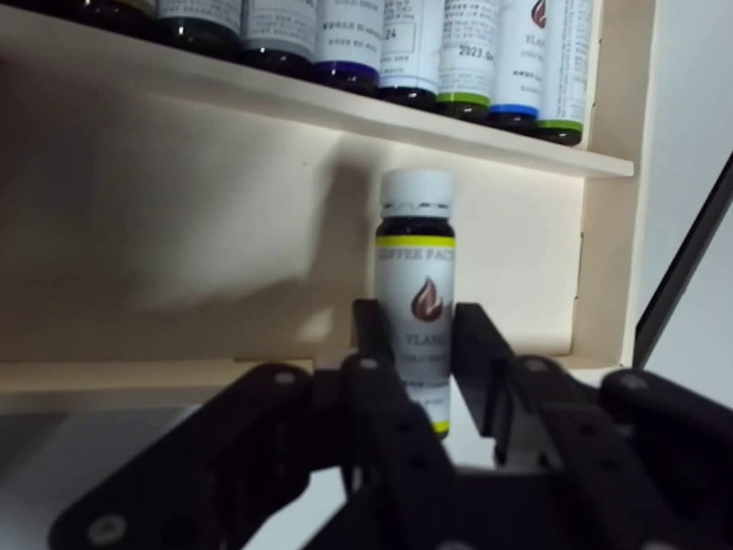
Input: Depth of the spot at (283, 30) from the viewer?
Output: 16.4 cm
Input: Judging from the image, how far is the light tan cardboard box at (270, 97) from the bottle at (414, 282)?
Output: 6.7 cm
Input: I want to know how far the light tan cardboard box at (270, 97) is from the camera.
Output: 16.6 cm
Input: The spot at (381, 501) — depth?
Output: 8.5 cm
Input: How far does the spot at (283, 30) sit from the spot at (381, 501)?
Output: 13.2 cm
Input: At what distance from the camera does the bottle at (414, 282) appear?
Output: 16.3 cm
